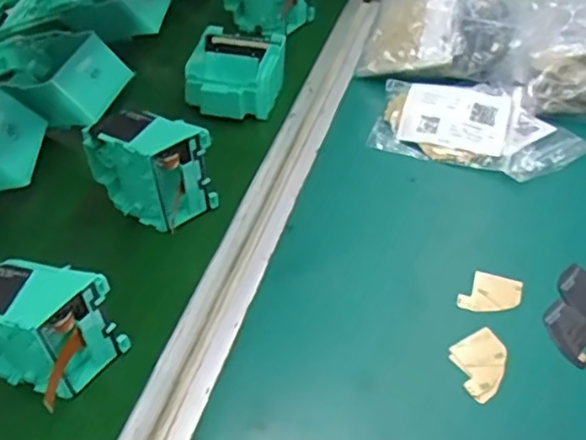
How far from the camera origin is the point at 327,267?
1.336 ft

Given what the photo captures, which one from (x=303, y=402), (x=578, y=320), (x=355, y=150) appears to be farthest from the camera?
(x=355, y=150)

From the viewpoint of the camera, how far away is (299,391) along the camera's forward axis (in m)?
0.34

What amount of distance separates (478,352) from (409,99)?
219mm

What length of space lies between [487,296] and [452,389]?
70mm

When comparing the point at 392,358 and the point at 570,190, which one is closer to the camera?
the point at 392,358

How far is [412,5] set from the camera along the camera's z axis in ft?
1.83

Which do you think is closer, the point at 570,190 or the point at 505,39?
the point at 570,190

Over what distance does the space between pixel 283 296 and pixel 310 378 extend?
0.06m

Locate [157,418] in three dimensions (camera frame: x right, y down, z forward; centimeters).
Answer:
(-7.4, 10.8, 33.6)

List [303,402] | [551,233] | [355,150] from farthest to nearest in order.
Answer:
[355,150] → [551,233] → [303,402]

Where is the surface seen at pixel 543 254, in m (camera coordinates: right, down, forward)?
(0.172, 0.024, 0.423)

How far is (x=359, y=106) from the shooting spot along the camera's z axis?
1.694ft

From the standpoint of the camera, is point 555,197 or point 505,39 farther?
point 505,39

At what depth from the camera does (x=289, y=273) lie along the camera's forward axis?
0.40m

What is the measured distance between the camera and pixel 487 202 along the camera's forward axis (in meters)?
0.44

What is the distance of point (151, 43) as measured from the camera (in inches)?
22.56

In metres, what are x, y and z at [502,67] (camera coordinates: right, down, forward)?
(0.174, -0.126, 0.513)

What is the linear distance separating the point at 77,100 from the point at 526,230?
1.139ft

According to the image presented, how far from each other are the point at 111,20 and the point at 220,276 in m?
0.30

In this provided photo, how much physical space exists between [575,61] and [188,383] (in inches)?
15.42

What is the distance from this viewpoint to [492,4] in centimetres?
54.4

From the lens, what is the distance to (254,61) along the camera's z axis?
0.53 m
